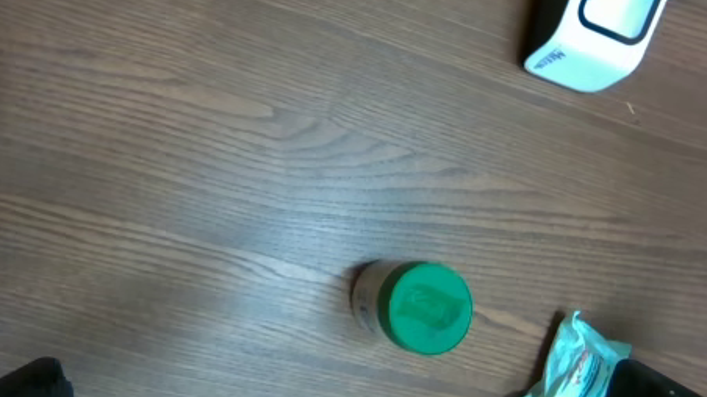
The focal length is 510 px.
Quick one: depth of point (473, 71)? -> 0.49 m
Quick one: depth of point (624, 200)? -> 0.53 m
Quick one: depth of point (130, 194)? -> 0.39 m
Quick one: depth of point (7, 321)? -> 0.35 m
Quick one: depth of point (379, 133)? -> 0.46 m
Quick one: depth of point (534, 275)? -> 0.49 m
